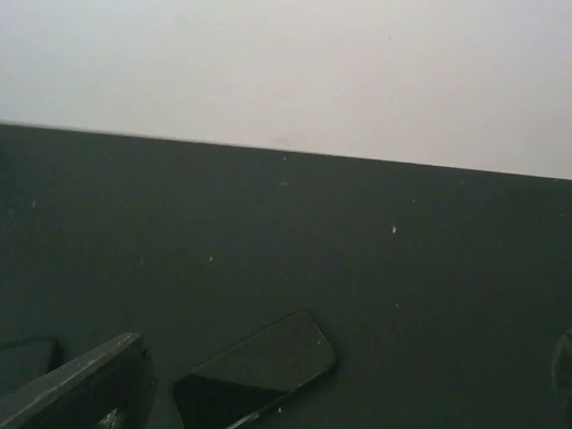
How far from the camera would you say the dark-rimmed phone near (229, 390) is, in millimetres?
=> 394 millimetres.
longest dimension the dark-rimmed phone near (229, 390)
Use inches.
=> 5.9 inches.
